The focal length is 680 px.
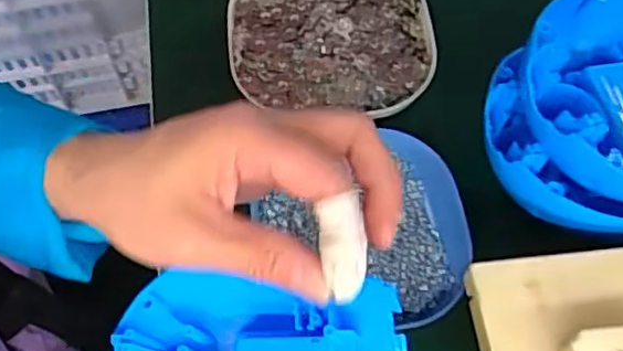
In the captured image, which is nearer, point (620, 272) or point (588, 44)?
point (620, 272)

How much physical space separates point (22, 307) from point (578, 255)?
0.337 meters

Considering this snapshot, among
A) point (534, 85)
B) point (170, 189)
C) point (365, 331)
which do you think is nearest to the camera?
point (170, 189)

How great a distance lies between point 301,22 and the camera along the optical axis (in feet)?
1.602

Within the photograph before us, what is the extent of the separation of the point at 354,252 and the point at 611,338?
0.133 metres

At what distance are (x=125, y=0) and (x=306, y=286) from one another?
541 millimetres

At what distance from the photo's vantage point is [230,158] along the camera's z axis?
0.878 ft

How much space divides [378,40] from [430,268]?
6.37 inches

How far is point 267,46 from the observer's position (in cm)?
48.1

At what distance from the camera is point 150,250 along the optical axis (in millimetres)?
276

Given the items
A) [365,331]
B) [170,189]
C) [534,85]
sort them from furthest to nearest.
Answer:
[534,85] → [365,331] → [170,189]

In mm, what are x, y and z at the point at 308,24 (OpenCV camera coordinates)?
(-3, -109, 487)

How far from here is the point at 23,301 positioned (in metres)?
0.443

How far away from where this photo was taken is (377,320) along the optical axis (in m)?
0.333

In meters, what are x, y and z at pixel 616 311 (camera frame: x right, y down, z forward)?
(0.147, 0.065, 0.351)

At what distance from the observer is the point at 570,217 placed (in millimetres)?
383

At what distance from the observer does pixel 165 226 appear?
271 millimetres

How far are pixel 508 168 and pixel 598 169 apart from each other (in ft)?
0.160

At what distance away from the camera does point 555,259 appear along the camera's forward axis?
36.0 centimetres

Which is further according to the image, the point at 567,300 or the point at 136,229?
the point at 567,300

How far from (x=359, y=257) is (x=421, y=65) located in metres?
0.233

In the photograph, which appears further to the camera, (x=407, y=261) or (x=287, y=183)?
(x=407, y=261)

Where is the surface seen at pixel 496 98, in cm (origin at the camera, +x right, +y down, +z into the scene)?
(10.9, -4.6, 41.4)
